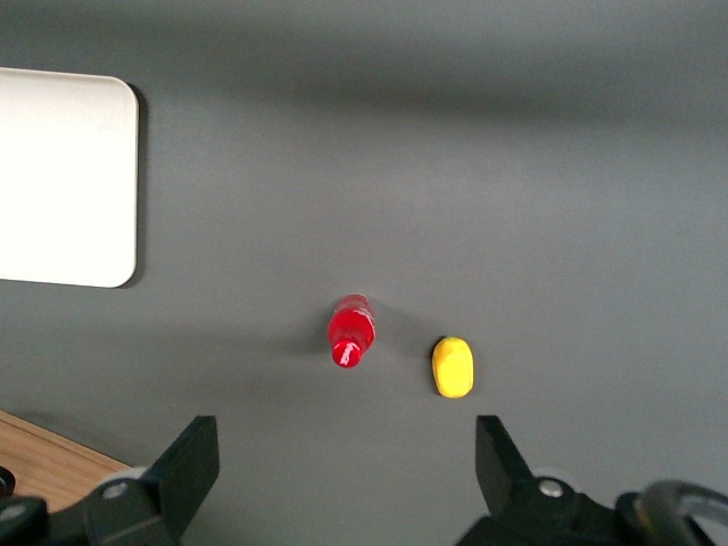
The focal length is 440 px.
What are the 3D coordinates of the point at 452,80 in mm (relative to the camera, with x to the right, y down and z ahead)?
(104, -243, 548)

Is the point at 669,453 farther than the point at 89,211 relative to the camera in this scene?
Yes

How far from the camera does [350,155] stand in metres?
0.558

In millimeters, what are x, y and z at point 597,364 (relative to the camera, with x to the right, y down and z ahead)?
(310, 124, 591)

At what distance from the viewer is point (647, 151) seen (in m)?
0.559

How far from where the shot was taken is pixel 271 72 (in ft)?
1.791

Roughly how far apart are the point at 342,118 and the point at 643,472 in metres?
0.636

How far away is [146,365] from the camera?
1.938 ft

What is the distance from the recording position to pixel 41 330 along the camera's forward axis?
58.5 centimetres

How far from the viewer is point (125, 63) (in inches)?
21.43

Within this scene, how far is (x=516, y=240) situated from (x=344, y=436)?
0.352 m

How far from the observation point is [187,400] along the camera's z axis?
59.6 centimetres

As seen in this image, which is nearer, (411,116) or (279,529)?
(411,116)

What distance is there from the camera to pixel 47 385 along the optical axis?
1.947ft

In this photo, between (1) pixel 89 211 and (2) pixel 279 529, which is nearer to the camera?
(1) pixel 89 211

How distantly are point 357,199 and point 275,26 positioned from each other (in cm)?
23.6

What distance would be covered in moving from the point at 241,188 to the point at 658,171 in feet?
1.764

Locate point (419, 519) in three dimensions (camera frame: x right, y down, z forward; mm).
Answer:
(70, 349, 618)

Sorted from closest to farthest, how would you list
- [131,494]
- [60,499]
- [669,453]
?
[131,494] < [60,499] < [669,453]

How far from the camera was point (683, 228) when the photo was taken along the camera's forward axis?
0.570 m

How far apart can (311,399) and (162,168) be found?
0.361 m

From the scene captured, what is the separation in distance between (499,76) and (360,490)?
1.916ft

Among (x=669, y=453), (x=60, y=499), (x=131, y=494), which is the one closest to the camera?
(x=131, y=494)
